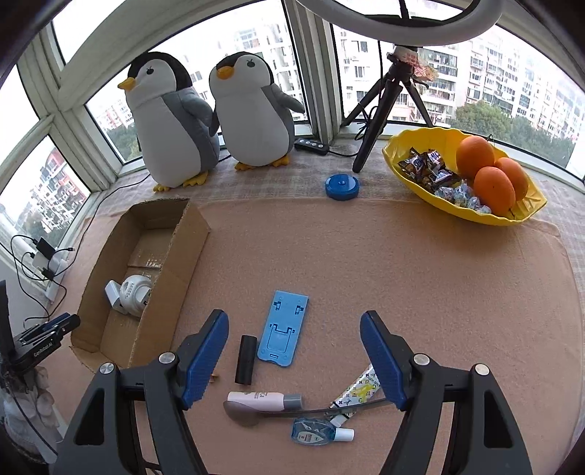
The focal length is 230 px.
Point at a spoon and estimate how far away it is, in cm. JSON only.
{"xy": [249, 413], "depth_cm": 16.9}
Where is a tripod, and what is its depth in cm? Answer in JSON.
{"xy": [380, 110], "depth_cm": 25.6}
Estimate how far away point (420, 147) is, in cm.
30.7
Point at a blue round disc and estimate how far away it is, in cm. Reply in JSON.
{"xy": [342, 186], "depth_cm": 30.3}
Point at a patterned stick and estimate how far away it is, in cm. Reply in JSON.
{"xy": [360, 389], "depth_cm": 17.0}
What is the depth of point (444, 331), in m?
0.186
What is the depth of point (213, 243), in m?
0.307
